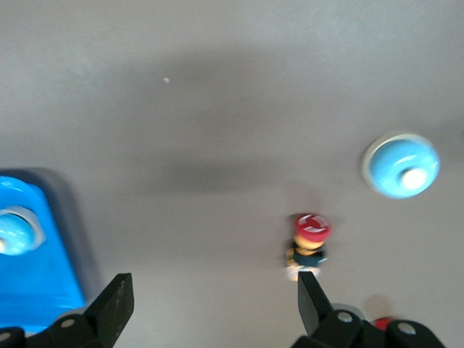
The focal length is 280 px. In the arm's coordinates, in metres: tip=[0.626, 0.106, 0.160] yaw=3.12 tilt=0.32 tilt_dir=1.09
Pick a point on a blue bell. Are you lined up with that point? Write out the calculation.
Blue bell: at (401, 164)
Where the gripper would land: (243, 172)
Error right in the image ≈ 0.148 m
Error up in the image ≈ 0.026 m
Image right, in the arm's axes = (cos(yaw), sin(yaw)) = (cos(3.12), sin(3.12)) = (-1.000, 0.022)
Image up, in the arm's axes = (-sin(yaw), cos(yaw)) = (-0.022, -1.000)
Move = error right × image right + error up × image up = 0.148 × (-1.000, 0.022) + 0.026 × (-0.022, -1.000) = (-0.149, -0.023) m
New position = tip + move = (0.626, 0.106) + (-0.149, -0.023) = (0.477, 0.083) m
Length of the move = √((-0.149)² + (-0.023)²) = 0.151 m
Lined up (within 0.02 m)? 0.151 ≥ 0.02, so no
